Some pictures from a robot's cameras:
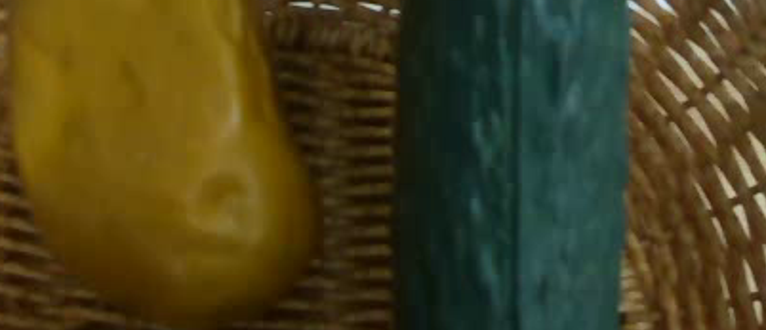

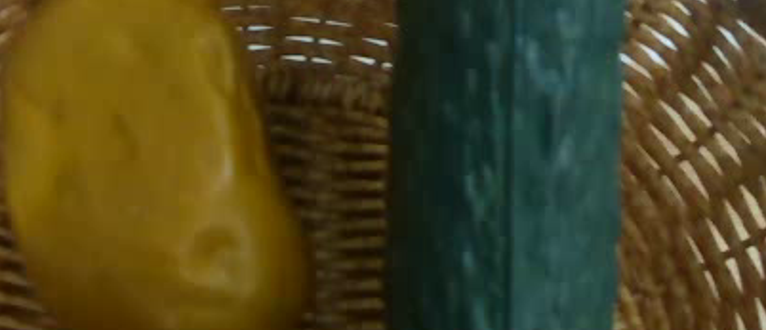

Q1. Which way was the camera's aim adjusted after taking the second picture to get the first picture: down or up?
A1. Down.

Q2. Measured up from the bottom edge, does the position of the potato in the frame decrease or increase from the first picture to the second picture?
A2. Decrease.

